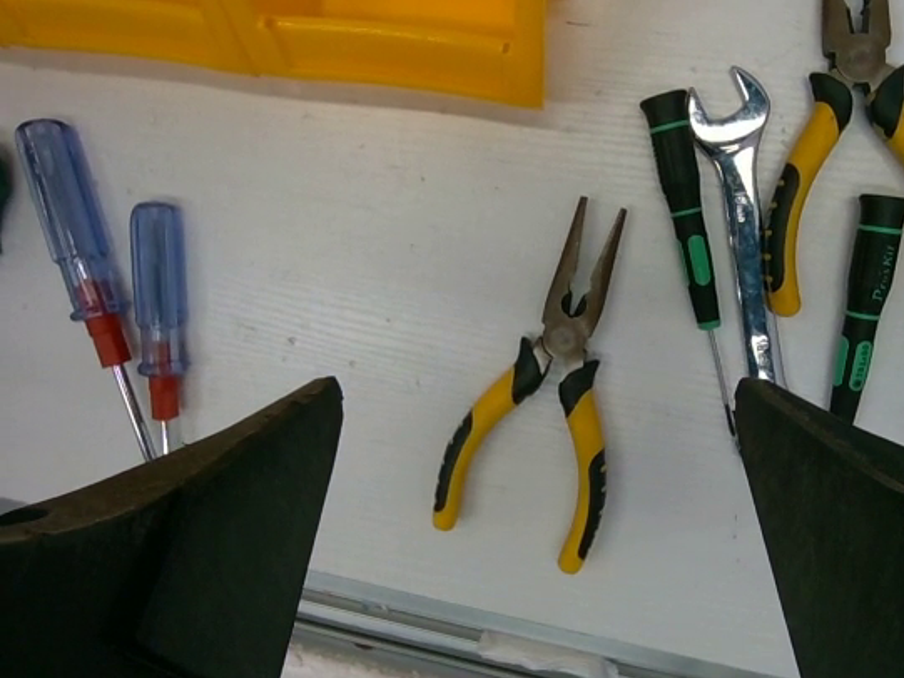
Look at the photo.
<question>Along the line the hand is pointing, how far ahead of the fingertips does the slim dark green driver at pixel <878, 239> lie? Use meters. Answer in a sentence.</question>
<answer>To be level with the slim dark green driver at pixel <878, 239>, the gripper must still advance 0.101 m.</answer>
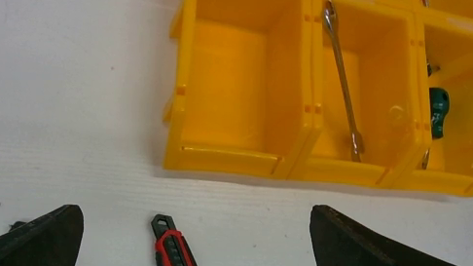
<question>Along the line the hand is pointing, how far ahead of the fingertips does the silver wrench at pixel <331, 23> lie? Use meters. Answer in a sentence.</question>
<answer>To be level with the silver wrench at pixel <331, 23>, the gripper must still advance 0.270 m.</answer>
